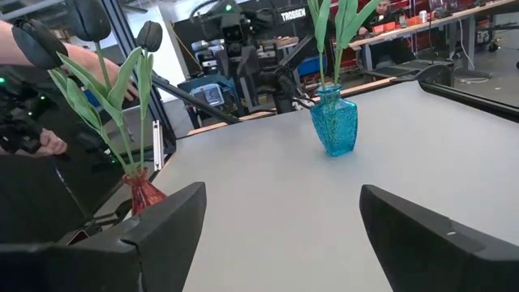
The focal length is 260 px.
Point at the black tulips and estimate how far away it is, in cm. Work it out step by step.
Position in the image: (149, 36)
Opposite edges: (140, 31), (161, 40)
Span in the image = √((161 − 140)² + (40 − 31)²) = 23 px
Real span ≈ 3.3 cm
Distance from the camera = focal length × real span / span in the image = 260 × 3.3 / 23 = 37.3 cm
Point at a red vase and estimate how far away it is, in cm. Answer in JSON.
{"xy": [146, 195], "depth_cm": 42.5}
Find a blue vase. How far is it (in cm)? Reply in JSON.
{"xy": [334, 120], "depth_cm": 46.6}
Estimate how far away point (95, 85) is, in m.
0.293
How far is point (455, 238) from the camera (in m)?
0.063
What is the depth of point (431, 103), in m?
0.595
